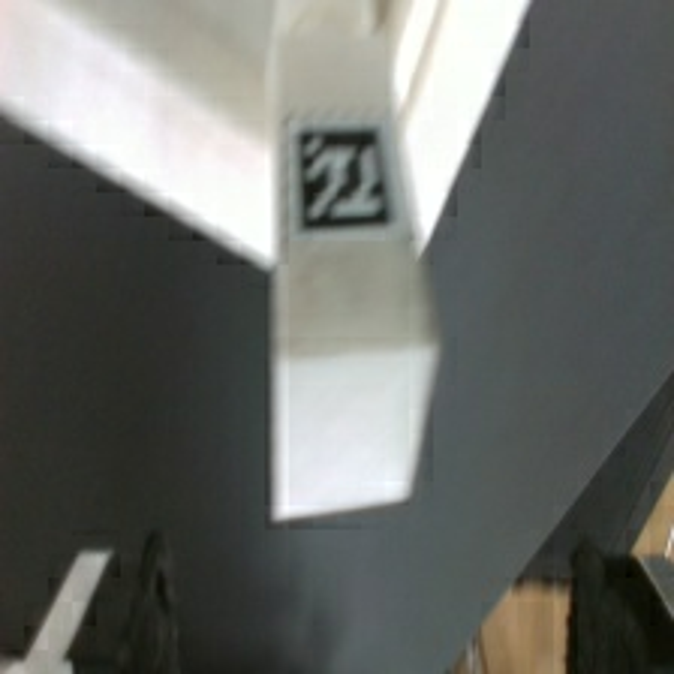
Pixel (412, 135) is 3.0 cm above the table.
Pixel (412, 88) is 3.0 cm above the table.
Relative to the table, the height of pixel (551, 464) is 0.0 cm.
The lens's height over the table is 16.8 cm.
